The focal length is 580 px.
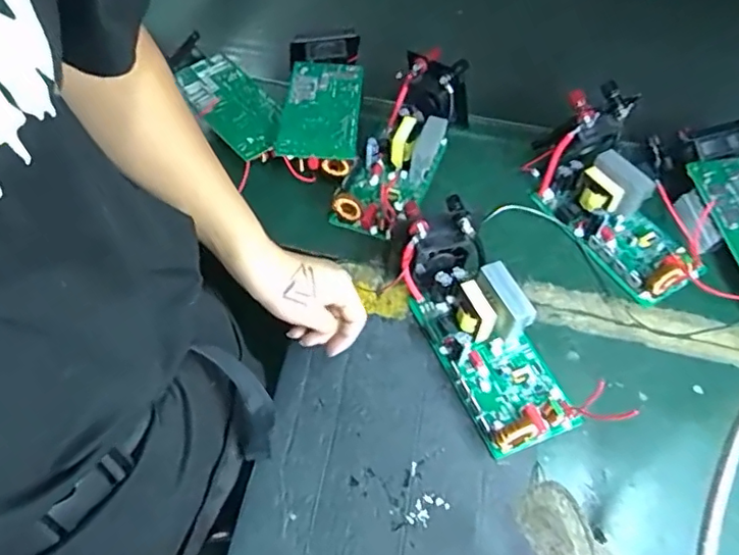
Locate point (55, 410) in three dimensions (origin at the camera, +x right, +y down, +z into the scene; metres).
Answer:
(-0.161, 0.068, 0.286)

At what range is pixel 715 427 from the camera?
1.859ft

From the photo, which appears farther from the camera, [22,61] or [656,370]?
[656,370]

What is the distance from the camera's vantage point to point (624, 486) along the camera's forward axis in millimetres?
553

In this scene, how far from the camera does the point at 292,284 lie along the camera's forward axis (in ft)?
1.642

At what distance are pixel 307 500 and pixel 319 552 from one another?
0.045 meters

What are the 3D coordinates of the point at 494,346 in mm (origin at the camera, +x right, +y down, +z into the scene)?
(128, 71, 608)

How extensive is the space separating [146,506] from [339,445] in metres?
0.226

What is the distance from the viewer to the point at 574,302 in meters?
0.654

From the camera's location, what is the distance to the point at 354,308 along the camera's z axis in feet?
1.760

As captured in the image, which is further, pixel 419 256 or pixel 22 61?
pixel 419 256

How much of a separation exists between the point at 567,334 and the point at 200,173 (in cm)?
41.2

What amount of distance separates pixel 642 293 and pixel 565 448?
20.0cm

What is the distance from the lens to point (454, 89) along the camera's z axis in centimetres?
74.9

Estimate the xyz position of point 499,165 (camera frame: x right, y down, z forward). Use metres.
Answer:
(0.172, -0.148, 0.784)

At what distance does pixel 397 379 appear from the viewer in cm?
58.7

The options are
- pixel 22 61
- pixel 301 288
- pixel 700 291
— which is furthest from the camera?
pixel 700 291

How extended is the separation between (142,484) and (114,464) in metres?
0.033

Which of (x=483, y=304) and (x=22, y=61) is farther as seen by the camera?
(x=483, y=304)

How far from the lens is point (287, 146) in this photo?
2.312 feet

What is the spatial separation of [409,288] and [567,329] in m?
0.173

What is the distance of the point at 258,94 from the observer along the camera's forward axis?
2.521 feet

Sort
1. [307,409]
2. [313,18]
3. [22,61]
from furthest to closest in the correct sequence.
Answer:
[313,18] → [307,409] → [22,61]
